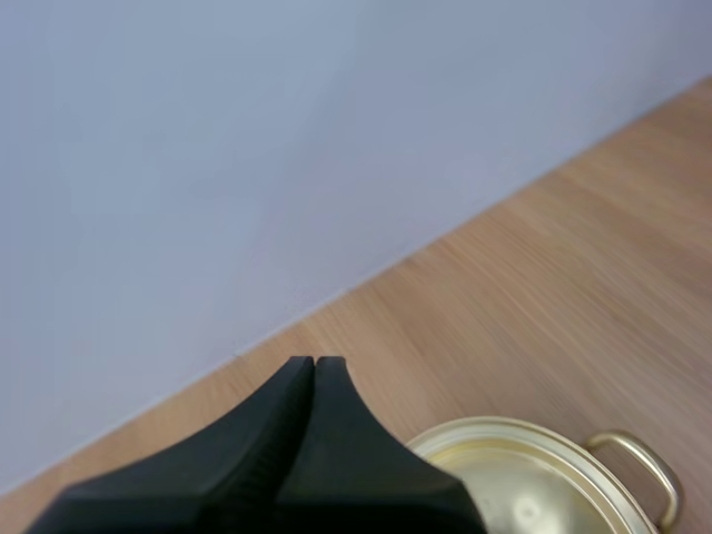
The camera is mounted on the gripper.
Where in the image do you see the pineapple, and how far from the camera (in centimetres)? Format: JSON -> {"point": null, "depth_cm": null}
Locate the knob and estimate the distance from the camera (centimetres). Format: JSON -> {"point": null, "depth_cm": null}
